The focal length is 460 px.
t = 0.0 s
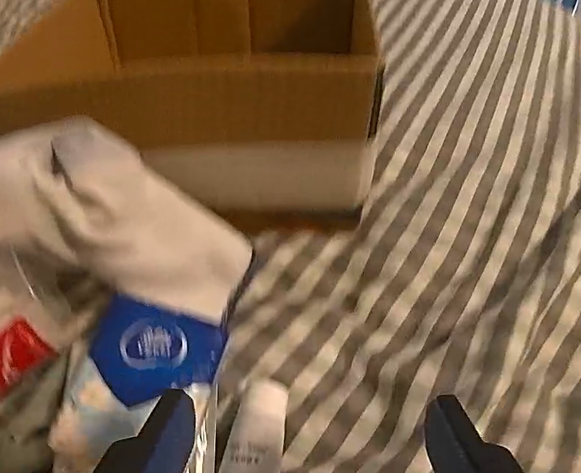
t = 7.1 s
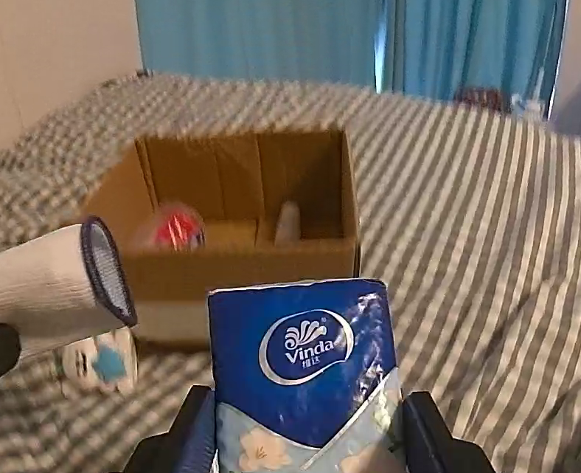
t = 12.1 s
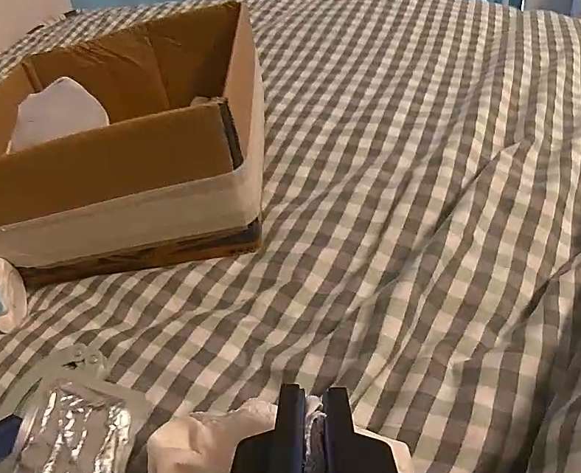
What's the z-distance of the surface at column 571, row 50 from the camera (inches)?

Looks like 14.9 inches.

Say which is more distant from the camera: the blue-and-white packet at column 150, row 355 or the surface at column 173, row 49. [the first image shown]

The surface at column 173, row 49, by depth.

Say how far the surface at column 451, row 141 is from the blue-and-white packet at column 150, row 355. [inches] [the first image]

The distance is about 9.9 inches.

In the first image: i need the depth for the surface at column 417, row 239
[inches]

Maybe 9.7 inches.

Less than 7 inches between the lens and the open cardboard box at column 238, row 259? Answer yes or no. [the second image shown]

no

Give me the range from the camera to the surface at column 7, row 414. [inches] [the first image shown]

Roughly 6.9 inches from the viewpoint.

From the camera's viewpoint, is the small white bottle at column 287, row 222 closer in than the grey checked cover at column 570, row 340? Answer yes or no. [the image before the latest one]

no

